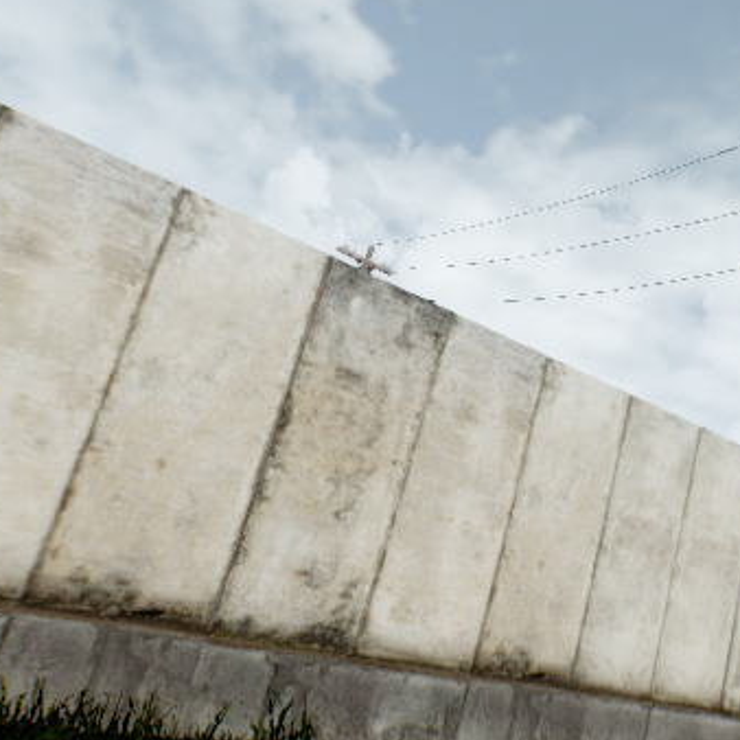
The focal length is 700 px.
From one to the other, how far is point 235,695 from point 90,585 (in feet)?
4.39

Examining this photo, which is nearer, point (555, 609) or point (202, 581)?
point (202, 581)

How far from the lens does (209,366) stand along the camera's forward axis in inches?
207

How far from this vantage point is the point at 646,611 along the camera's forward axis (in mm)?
7386

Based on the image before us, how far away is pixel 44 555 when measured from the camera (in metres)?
4.79

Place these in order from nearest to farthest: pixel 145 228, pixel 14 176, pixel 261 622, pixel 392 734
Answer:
pixel 14 176 < pixel 145 228 < pixel 261 622 < pixel 392 734

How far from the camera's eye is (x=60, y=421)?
4.81 m

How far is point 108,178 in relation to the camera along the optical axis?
4.91m

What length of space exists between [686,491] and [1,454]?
664 centimetres

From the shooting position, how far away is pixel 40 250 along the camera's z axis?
15.5 ft

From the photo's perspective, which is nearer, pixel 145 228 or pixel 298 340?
pixel 145 228

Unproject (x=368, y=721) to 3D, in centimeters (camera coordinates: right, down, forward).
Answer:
(2, 279, 583)

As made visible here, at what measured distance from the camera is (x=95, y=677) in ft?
16.1

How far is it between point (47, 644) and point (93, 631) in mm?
268

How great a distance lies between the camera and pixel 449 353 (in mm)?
6216

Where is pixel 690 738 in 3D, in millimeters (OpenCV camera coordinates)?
(3500, 3976, 7642)

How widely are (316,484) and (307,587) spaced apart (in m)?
0.78

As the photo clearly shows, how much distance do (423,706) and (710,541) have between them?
3.97 meters

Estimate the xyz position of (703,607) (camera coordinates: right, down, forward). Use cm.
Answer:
(378, 265, 781)

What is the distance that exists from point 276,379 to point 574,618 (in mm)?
3873

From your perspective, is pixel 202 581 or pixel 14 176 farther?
pixel 202 581

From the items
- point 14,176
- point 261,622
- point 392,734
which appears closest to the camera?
point 14,176

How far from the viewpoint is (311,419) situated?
562 centimetres
